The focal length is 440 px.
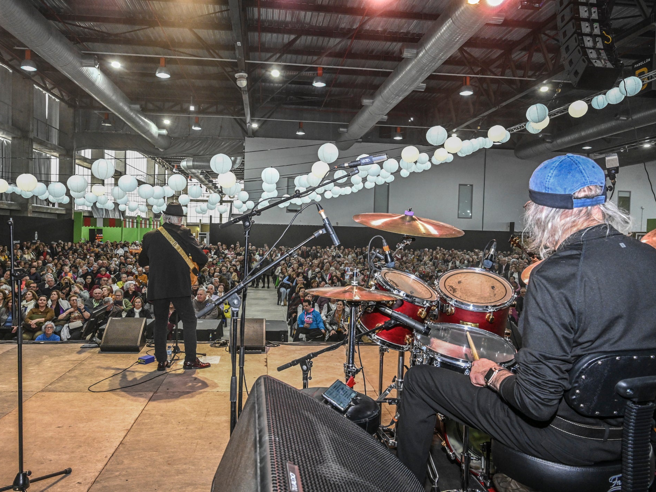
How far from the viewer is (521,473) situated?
1369mm

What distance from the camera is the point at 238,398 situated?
2586mm

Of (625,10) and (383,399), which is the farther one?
(625,10)

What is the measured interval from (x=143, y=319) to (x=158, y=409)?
61.8 inches

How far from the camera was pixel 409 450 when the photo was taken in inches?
65.6

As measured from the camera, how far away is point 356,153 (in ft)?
57.2

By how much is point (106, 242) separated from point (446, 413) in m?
22.4

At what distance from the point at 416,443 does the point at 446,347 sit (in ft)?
2.28

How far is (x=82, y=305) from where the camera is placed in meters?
6.77

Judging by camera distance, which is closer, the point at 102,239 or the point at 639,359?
the point at 639,359

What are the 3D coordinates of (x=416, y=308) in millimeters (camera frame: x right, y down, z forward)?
(557, 398, 2815)

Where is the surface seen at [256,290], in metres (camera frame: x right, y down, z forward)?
(-2.46, 1.55, 15.23)

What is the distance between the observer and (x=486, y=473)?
2.11 metres

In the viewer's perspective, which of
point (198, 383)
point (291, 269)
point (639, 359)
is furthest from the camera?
point (291, 269)

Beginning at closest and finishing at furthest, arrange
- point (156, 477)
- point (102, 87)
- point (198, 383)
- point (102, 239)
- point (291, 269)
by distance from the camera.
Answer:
point (156, 477) → point (198, 383) → point (102, 87) → point (291, 269) → point (102, 239)

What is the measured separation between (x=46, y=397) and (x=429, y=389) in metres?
2.76

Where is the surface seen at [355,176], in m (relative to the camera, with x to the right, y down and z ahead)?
(0.73, -1.88, 12.09)

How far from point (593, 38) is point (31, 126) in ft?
56.3

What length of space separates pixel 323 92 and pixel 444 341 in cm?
1320

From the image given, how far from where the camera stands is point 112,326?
4.20m

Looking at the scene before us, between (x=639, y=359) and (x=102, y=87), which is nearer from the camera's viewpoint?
(x=639, y=359)

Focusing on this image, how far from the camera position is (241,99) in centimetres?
1520

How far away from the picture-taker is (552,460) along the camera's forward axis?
133 cm
